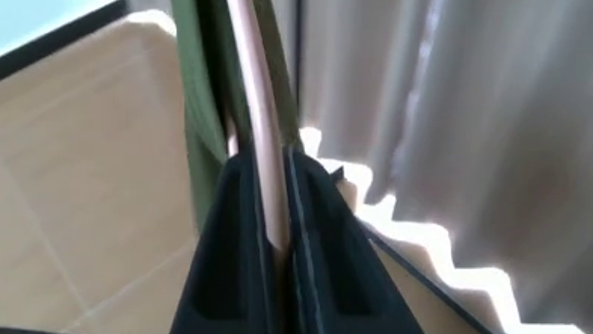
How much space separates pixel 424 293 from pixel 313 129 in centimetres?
54.5

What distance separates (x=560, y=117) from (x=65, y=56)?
1753 mm

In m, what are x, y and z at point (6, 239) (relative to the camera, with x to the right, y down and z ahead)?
(-0.876, 0.219, 1.390)

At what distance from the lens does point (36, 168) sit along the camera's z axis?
1.555 metres

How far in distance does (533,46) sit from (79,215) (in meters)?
1.241

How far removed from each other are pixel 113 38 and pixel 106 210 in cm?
85.7

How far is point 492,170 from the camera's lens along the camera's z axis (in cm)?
99.5

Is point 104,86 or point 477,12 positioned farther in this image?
point 104,86

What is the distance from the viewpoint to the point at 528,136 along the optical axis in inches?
35.53

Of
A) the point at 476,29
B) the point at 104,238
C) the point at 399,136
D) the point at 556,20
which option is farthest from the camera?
the point at 104,238

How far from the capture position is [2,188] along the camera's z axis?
1.515 m

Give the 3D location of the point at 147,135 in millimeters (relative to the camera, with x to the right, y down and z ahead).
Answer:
(-499, -107, 1610)

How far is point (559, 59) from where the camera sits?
78.0cm

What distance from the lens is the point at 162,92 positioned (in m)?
1.736

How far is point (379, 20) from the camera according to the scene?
3.501 feet

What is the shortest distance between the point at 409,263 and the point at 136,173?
0.854 metres

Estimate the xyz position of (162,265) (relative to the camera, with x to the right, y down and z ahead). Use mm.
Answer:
(-366, 269, 1309)

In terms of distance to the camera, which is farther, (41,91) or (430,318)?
(41,91)

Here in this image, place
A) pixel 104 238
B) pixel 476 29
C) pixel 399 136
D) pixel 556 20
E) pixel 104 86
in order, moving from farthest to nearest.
pixel 104 86 → pixel 104 238 → pixel 399 136 → pixel 476 29 → pixel 556 20

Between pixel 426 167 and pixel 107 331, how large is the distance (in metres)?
0.881

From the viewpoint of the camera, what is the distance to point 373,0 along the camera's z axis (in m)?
1.036

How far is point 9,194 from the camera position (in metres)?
1.498

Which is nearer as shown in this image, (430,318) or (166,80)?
(430,318)
